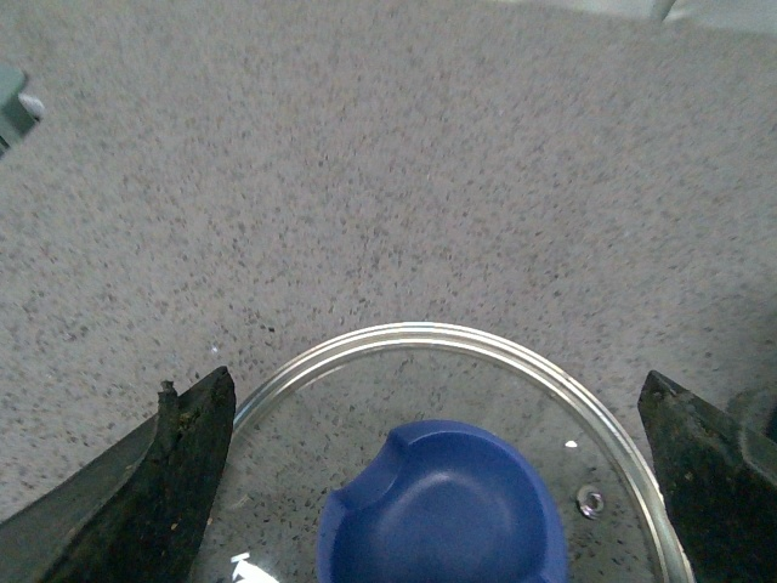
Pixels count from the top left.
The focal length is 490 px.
Question: Give the straight-line distance between the lid at (313, 425) and the tool tip.
Answer: The gap is 9.2 centimetres.

Question: The blue plate at (449, 507): lateral and vertical shift needed to align the TCP?
Answer: Adjust 0.5 centimetres right and 4.0 centimetres down.

